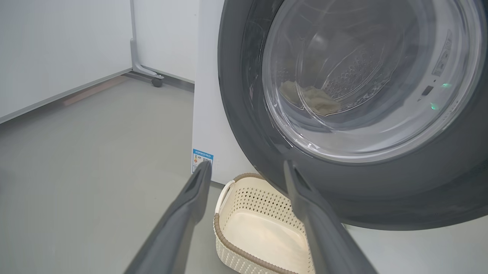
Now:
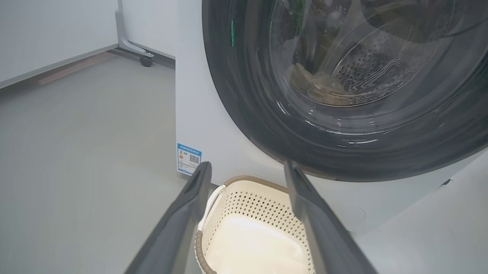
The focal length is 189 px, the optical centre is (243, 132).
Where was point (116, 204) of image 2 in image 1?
[141, 203]
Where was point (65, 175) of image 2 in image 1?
[96, 181]
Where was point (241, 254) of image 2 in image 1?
[251, 243]
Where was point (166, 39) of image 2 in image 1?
[175, 62]
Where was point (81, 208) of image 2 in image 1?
[112, 207]
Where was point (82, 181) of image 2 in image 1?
[110, 185]
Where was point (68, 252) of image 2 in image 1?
[103, 242]
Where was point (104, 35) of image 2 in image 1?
[121, 61]
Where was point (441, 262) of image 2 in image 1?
[436, 251]
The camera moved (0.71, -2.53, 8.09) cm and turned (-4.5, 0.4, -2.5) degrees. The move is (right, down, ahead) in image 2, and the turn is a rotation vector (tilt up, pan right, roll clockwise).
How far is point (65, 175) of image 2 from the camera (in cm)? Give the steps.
Match in image 1: (96, 181)
Lens distortion: too large to triangulate
Depth ≈ 41.6 cm
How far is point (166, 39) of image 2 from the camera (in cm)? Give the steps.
Match in image 1: (175, 62)
Lens distortion: small
Without the rotation = (175, 62) rotated by (4.5, -0.4, 2.5) degrees = (175, 41)
Shift in x = 175 − 166 = 9 px, too small to triangulate
Depth ≈ 75.4 cm
